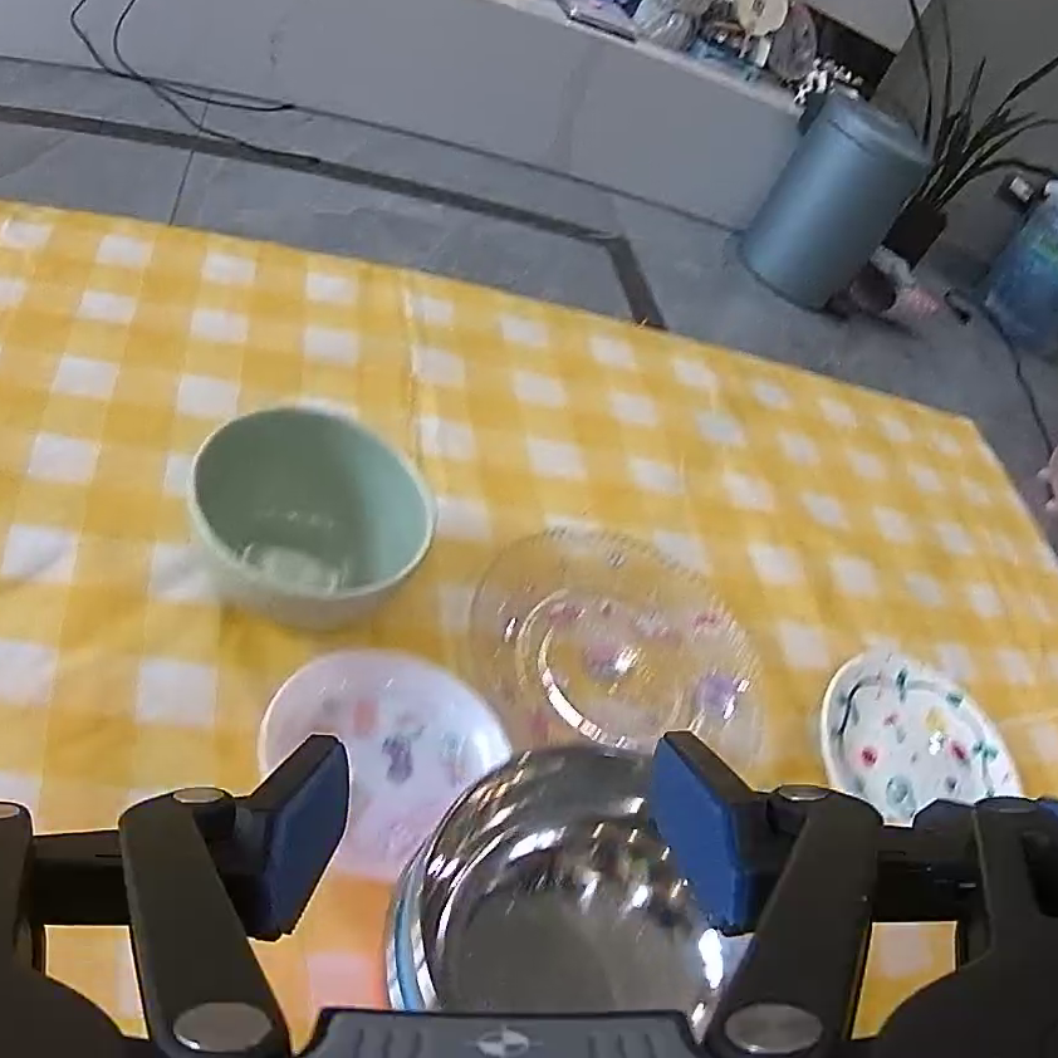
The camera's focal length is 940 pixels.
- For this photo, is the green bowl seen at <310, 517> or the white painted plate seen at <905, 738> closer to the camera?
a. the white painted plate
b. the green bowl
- b. the green bowl
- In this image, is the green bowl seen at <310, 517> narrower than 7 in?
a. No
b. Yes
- b. Yes
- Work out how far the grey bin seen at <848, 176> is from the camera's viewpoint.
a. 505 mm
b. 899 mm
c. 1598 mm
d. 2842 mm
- c. 1598 mm
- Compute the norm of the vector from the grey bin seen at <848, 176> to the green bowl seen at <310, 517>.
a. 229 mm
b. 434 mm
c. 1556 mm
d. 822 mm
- c. 1556 mm
